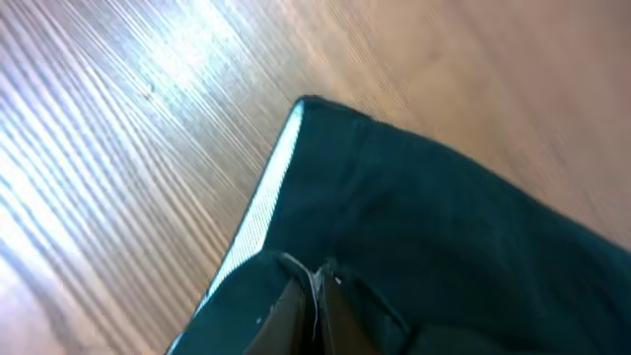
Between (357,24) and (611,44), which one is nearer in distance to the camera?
(357,24)

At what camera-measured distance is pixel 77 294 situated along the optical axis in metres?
0.205

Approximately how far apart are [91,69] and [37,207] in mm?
94

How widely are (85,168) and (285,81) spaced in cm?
14.5

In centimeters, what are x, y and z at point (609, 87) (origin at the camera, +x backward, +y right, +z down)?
(-30.7, 28.4, -8.8)

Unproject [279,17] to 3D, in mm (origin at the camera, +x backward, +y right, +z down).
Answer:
(-233, -27, -118)

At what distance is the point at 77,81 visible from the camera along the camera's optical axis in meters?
0.203

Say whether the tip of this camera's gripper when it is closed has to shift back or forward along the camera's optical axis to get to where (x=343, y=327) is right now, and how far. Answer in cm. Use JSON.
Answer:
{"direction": "back", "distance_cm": 3.2}

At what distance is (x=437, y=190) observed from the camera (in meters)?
0.250

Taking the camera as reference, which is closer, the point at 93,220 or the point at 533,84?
the point at 93,220

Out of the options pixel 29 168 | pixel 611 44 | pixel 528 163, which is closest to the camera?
pixel 29 168

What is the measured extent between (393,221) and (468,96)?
12.7 cm

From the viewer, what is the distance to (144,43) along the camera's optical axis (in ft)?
0.695

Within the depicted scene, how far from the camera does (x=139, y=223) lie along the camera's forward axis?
0.697 ft

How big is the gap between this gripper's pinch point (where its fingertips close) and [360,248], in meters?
0.148

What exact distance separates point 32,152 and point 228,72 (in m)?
0.132

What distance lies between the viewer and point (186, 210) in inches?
8.63

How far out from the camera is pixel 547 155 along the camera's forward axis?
0.290 metres

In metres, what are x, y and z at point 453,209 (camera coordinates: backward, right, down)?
(-0.254, 0.109, 0.025)

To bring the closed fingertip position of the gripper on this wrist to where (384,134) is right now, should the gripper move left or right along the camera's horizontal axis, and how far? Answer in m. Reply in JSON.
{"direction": "right", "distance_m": 0.052}

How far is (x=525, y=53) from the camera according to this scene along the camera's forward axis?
28.4 centimetres

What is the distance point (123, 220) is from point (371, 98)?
19.7 cm

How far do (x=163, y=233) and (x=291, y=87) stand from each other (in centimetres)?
13.6

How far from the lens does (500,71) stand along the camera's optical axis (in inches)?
10.93

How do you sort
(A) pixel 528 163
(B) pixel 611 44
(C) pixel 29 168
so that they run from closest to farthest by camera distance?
(C) pixel 29 168
(A) pixel 528 163
(B) pixel 611 44

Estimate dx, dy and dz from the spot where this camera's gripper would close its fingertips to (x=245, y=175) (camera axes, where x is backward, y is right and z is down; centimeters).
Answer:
(-13.3, -5.0, -3.6)

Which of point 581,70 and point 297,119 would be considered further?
point 581,70
